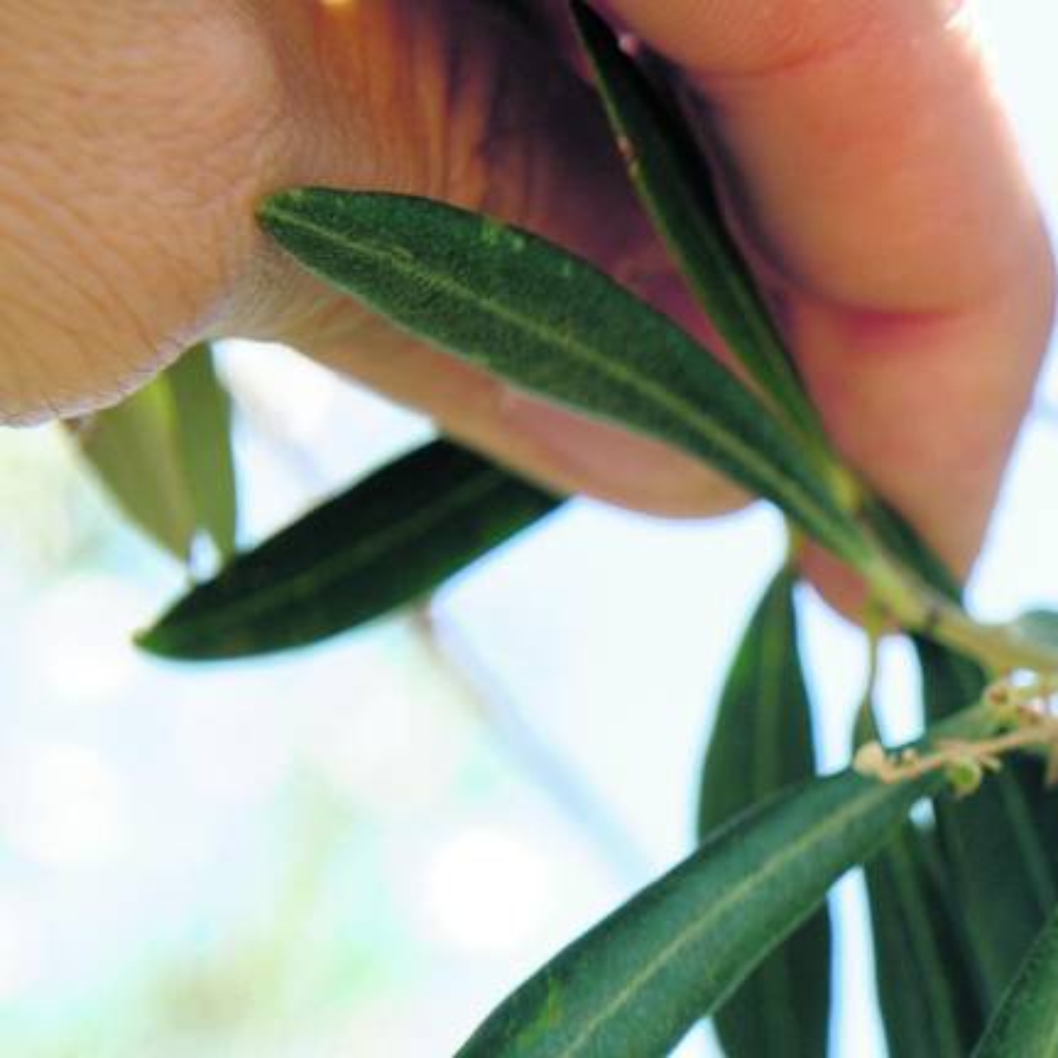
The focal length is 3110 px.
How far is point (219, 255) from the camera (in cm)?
21.1
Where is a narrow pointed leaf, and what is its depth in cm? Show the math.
Location: (549, 331)
Edges: (280, 194), (858, 537)
Size in the image = √((858 - 280)² + (537 - 194)²) = 672 px
Real size ≈ 5.0 cm
Distance = focal length × real size / size in the image = 3110 × 5.0 / 672 = 23.1 cm
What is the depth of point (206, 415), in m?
0.282
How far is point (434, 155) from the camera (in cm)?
23.4
